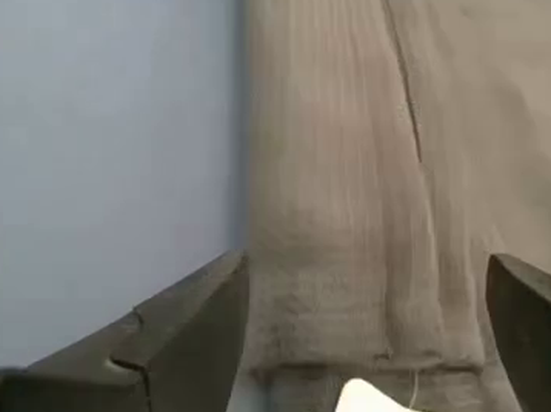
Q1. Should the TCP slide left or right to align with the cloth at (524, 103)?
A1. Right.

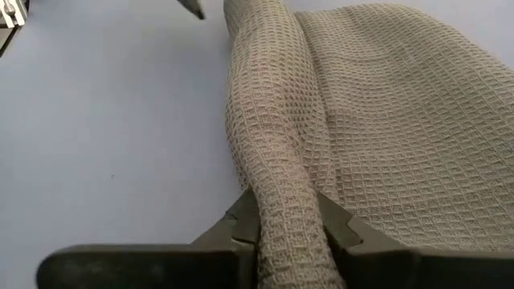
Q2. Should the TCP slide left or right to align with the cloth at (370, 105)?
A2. Right.

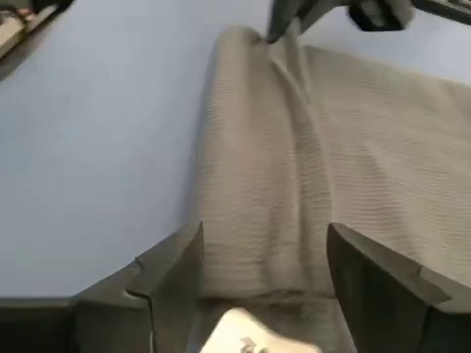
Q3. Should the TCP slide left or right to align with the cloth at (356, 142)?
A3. Right.

